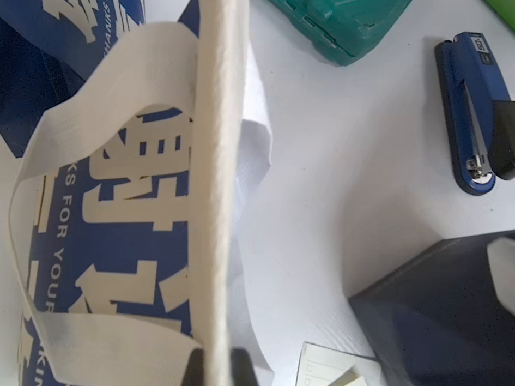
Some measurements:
true length of the stapler located at (491, 147) - 0.15 meters
